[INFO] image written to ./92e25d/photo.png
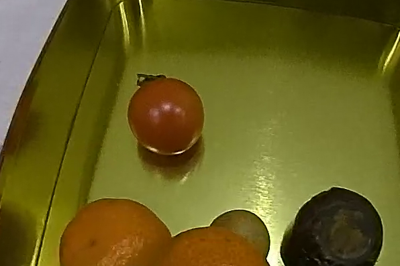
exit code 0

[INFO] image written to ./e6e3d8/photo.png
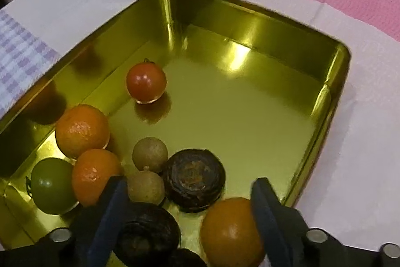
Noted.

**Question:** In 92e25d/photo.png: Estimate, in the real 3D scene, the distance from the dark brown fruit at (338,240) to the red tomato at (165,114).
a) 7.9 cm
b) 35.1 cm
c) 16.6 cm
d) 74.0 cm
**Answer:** a)

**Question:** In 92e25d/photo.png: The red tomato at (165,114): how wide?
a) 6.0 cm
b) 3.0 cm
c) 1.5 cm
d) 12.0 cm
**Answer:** b)

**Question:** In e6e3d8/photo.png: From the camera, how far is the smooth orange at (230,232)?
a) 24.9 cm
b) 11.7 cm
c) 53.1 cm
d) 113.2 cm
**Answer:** b)

